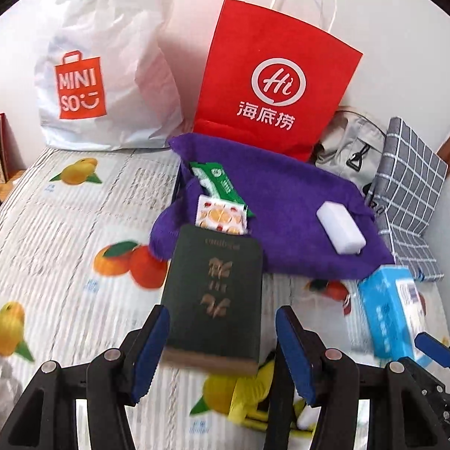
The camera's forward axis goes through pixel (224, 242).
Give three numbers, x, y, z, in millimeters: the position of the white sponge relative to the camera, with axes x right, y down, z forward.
(170, -29, 297)
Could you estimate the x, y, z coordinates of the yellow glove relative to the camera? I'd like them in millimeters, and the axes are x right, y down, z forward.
(20, 123, 168)
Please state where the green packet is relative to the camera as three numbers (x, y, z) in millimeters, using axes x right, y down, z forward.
(-2, -90, 313)
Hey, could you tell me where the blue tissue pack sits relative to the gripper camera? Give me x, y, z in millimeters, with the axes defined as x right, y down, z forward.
(215, 74, 222)
